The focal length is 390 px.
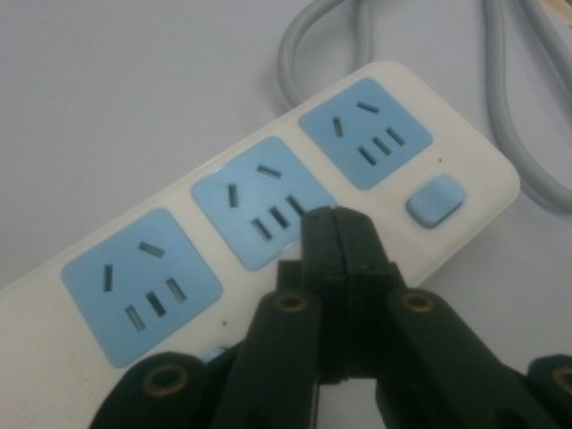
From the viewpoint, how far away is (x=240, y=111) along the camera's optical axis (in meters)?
0.167

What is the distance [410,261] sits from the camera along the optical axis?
0.113 meters

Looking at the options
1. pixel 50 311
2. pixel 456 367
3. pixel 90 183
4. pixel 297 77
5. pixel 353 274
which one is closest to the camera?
pixel 456 367

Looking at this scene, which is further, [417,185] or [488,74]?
[488,74]

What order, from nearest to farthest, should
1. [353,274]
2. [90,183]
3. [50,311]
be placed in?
[353,274] < [50,311] < [90,183]

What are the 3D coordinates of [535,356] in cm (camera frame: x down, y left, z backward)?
(4.9, -8.6, -13.1)

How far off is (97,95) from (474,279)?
17.0cm

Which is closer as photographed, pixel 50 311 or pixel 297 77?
pixel 50 311

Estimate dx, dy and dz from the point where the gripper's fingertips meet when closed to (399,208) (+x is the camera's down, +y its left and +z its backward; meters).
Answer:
(-0.008, -0.023, -0.007)

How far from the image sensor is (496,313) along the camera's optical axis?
0.136 m

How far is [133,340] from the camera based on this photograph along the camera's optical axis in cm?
10.3

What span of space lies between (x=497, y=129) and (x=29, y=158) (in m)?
0.193

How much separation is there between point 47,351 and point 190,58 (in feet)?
0.432

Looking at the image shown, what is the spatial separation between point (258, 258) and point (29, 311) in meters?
0.063

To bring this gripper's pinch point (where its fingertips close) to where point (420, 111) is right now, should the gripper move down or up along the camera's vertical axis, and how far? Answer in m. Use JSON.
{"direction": "up", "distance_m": 0.042}

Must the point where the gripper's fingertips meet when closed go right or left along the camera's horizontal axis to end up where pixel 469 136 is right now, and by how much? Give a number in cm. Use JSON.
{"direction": "right", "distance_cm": 5.0}

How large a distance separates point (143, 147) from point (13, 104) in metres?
0.061

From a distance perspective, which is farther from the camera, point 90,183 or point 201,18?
point 201,18

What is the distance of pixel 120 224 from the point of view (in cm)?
11.6

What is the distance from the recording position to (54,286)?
0.109 m

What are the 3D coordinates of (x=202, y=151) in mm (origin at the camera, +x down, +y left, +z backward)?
(-26, 34, -159)

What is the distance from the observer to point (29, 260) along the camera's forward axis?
14.1 cm

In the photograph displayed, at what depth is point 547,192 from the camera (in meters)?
0.149

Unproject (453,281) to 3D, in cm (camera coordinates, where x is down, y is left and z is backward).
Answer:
(2.5, -6.1, -14.0)

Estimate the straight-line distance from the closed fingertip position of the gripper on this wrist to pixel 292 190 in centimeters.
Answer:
1.9

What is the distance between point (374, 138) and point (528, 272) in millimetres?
79

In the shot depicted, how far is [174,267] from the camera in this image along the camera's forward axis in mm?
111
